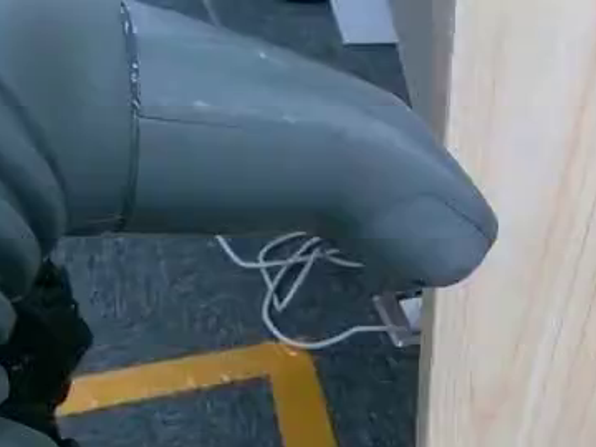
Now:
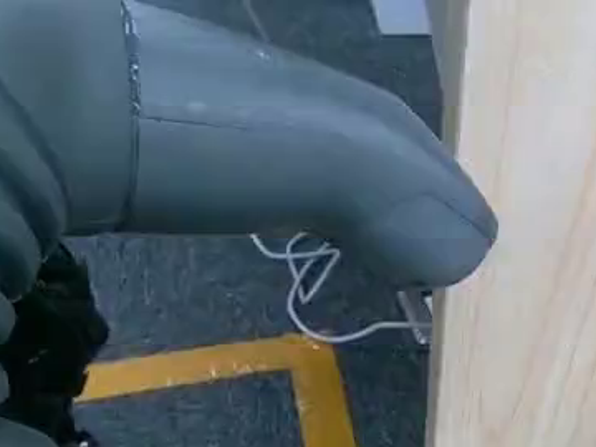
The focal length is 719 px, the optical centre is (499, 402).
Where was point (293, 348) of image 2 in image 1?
[270, 355]
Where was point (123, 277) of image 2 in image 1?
[94, 290]
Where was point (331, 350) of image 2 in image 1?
[308, 356]
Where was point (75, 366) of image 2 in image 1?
[60, 374]
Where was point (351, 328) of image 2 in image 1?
[327, 334]
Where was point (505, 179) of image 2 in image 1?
[492, 159]
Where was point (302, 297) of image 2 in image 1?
[276, 304]
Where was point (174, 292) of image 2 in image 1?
[147, 304]
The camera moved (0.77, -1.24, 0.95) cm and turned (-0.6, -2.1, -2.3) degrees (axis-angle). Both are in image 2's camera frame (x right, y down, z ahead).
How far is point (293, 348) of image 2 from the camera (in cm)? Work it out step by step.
In image 1: (270, 355)
Lens distortion: small
Corrected for the turn = (270, 355) rotated by (0.6, 2.1, 2.3) degrees = (301, 339)
Disparity in y = 339 - 348 = -9 px, too small to triangulate
Depth by eye ~ 101.3 cm
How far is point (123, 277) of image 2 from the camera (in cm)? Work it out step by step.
In image 1: (94, 290)
Lens distortion: small
Corrected for the turn = (94, 290) rotated by (0.6, 2.1, 2.3) degrees = (132, 269)
Disparity in x = 132 - 123 = 9 px, too small to triangulate
Depth by eye ~ 104.3 cm
